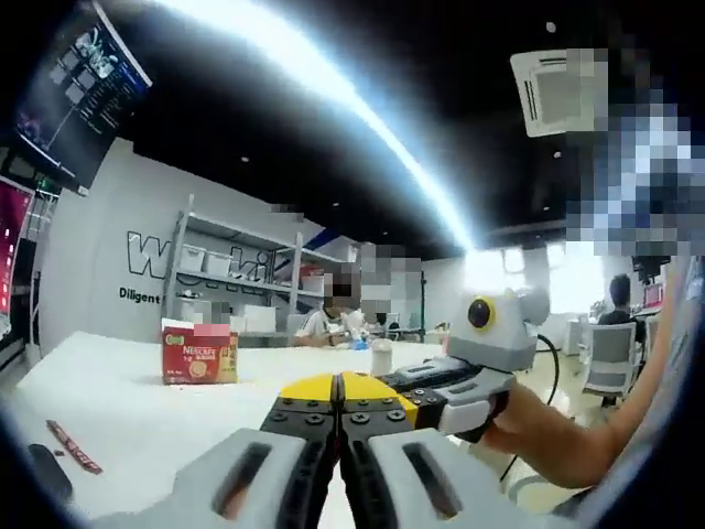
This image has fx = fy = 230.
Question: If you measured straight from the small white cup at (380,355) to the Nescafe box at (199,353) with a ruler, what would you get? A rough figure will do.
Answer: 60 cm

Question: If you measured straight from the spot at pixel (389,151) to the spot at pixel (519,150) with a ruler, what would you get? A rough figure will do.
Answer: 161 cm

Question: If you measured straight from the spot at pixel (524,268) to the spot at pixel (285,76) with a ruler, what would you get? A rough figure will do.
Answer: 576 cm

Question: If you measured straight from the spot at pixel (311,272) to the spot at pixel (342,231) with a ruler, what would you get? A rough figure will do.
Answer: 120 cm

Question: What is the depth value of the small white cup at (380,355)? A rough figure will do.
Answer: 78 cm

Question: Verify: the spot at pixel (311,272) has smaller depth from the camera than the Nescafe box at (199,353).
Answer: no

